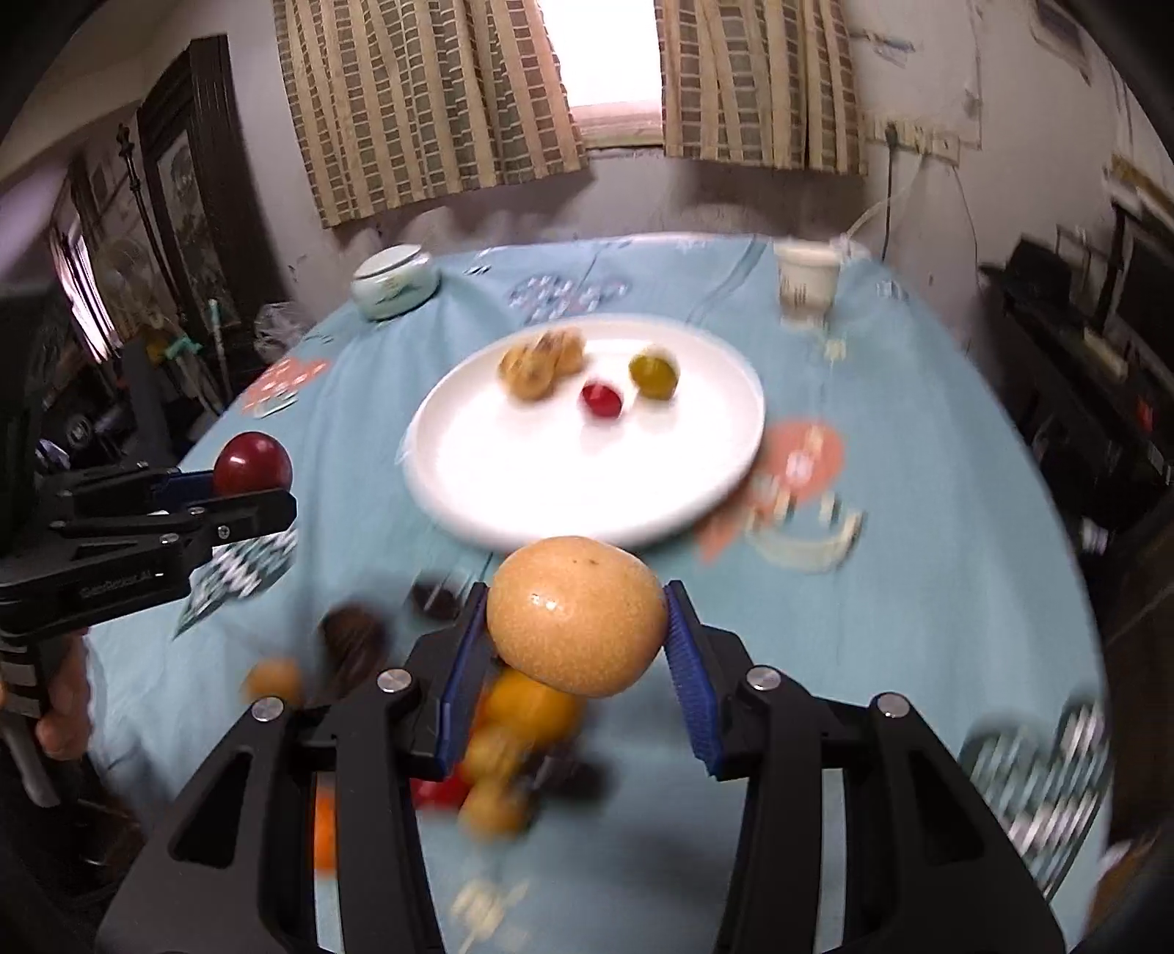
Given the location of the white oval plate at (503, 472), what camera-frame translation (left/right, up/down, forward/back) would bring the blue cloth at (955, 604) to it? (Unit: millimeters) Answer: left by 266 mm, up by 76 mm and forward by 133 mm
The tan fruit at (577, 614): which way does the blue cloth at (955, 604) have to move to get there, right or left? Answer: left
Please say whether the tan fruit at (577, 614) is too wide for gripper fingers that open to 30 mm. True or false? Answer: true
If the robot picked up the white oval plate at (503, 472) and carried it to the tan fruit at (577, 614), would that object end up farther from the camera or closer to it than where it started? Answer: closer
